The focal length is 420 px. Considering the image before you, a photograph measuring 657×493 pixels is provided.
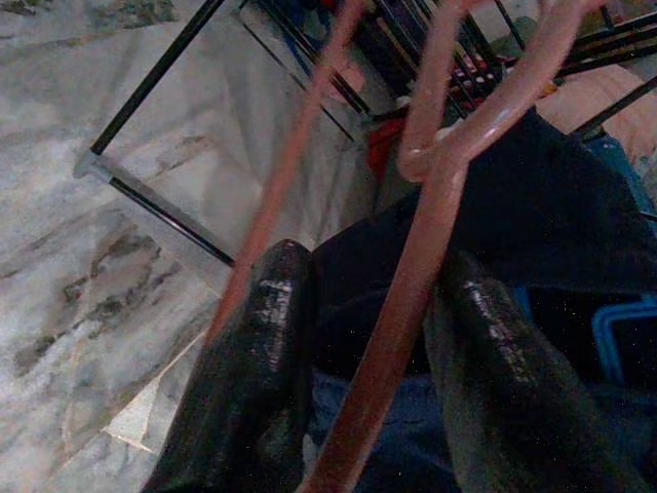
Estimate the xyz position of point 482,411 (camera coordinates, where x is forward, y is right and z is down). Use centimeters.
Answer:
(6.2, 2.2, 2.5)

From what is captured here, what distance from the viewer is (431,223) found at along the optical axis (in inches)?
3.29

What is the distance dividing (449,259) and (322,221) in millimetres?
1056

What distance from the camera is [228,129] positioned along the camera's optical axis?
981mm

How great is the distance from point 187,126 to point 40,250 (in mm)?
391

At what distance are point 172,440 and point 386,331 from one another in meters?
0.041

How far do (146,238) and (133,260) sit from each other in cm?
4.8

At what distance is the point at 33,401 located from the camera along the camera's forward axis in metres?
0.602

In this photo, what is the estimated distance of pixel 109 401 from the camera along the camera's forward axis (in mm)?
669

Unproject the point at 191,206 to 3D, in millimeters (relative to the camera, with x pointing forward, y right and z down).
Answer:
(861, -291, -76)

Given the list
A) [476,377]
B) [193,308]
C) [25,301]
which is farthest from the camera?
[193,308]

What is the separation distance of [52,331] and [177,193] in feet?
1.100

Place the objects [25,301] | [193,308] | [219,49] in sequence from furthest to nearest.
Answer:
[219,49]
[193,308]
[25,301]

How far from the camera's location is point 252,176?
0.997m

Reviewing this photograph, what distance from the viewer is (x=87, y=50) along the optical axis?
792 mm

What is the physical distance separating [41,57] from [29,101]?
0.095 metres

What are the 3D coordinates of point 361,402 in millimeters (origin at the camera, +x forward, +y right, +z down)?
(78, 6, 30)

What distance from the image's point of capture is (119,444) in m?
0.664

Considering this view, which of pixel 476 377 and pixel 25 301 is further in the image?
pixel 25 301

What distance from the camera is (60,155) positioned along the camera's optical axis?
0.709 m

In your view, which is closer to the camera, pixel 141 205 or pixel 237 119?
pixel 141 205

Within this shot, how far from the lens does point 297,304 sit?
70 millimetres

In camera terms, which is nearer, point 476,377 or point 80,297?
point 476,377
